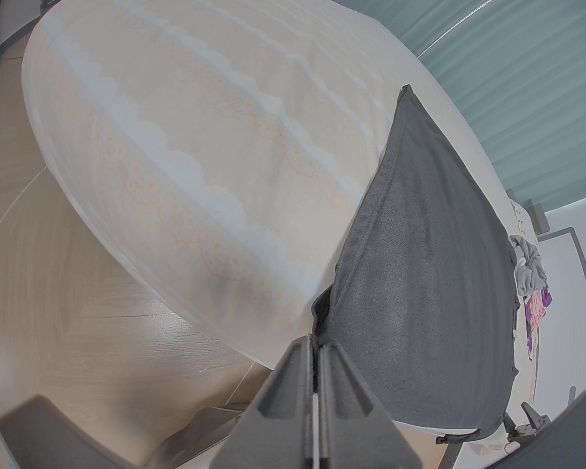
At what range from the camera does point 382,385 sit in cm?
10.7

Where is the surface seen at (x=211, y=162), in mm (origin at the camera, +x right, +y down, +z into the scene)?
(-43, -38, 99)

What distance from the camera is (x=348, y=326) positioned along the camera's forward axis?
0.348 feet

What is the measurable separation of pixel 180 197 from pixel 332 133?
120 millimetres

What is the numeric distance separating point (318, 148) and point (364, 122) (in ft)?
0.276

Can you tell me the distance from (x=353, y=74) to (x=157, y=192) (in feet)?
0.847

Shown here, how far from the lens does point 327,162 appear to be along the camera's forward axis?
13.6 centimetres

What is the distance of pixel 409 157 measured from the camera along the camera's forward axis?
19.2 centimetres

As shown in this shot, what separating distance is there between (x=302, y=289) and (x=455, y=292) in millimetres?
190

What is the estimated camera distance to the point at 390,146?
180mm

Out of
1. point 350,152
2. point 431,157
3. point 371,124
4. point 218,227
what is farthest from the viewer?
point 431,157

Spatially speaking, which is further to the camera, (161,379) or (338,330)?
(161,379)

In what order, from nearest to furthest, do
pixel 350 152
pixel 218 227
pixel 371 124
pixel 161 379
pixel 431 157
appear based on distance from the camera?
1. pixel 218 227
2. pixel 350 152
3. pixel 371 124
4. pixel 431 157
5. pixel 161 379

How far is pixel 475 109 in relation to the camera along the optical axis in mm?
919

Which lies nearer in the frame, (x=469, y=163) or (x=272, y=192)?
(x=272, y=192)

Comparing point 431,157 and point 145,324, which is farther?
point 145,324

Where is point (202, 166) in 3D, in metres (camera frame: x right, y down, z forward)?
(-0.047, -0.035, 0.097)

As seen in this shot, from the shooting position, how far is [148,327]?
14.89 inches

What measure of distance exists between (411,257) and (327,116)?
13.8cm

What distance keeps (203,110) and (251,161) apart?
4.5cm

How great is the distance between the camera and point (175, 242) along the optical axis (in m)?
0.092

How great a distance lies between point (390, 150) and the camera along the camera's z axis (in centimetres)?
17.8

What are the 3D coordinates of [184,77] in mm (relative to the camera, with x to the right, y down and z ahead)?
(-74, -102, 103)
